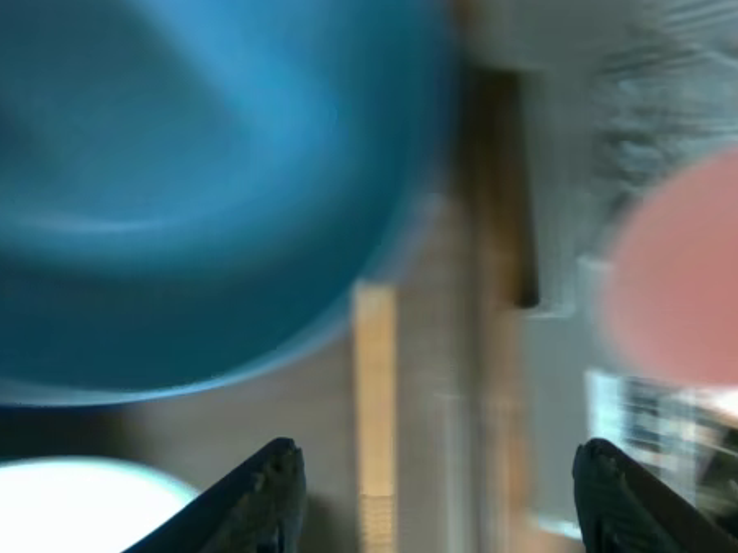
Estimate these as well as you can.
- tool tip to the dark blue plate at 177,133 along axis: 0.109 metres
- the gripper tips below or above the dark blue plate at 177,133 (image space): below
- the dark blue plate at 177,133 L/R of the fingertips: left
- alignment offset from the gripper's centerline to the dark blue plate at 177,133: left by 0.086 metres / up by 0.038 metres
